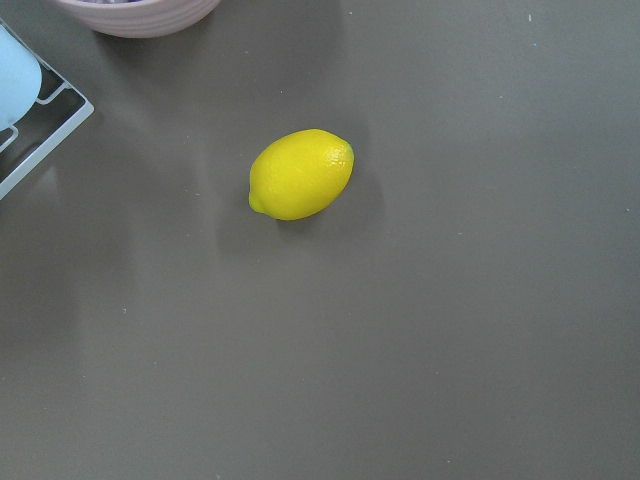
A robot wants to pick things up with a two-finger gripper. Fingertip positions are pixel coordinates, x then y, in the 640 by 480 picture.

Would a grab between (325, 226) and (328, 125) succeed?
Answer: Yes

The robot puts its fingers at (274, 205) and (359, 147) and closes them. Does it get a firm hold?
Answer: No

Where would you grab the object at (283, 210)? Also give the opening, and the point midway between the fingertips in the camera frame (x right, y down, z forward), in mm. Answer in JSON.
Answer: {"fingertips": [[245, 170], [356, 185]], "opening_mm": 90, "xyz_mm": [-16, -52, 375]}

